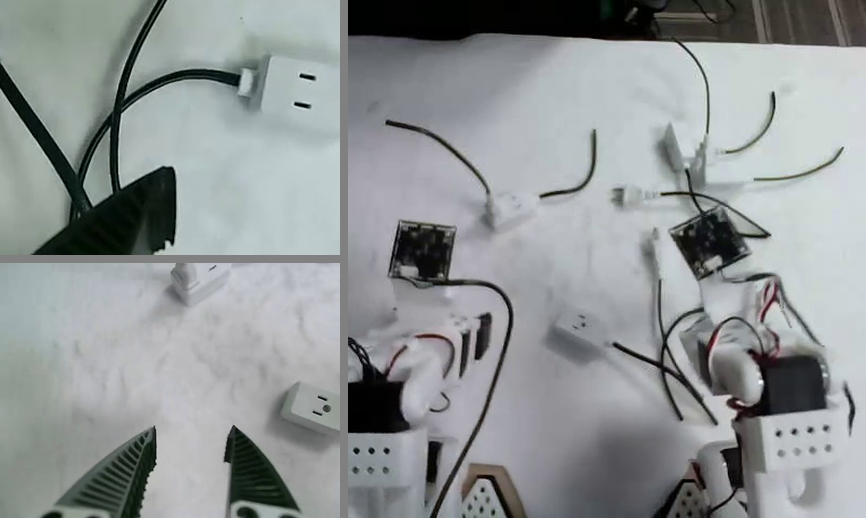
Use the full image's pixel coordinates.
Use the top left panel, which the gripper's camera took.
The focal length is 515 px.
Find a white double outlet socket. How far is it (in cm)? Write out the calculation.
Position in the image: (314, 97)
Endpoints: (299, 129), (311, 61)
Apparent span = √((311 − 299)² + (129 − 61)²) = 69 px
Real span ≈ 2.8 cm
Depth = focal length × real span / apparent span = 515 × 2.8 / 69 = 20.9 cm
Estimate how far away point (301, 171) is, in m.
0.226
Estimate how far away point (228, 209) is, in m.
0.222
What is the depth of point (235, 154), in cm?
22.2
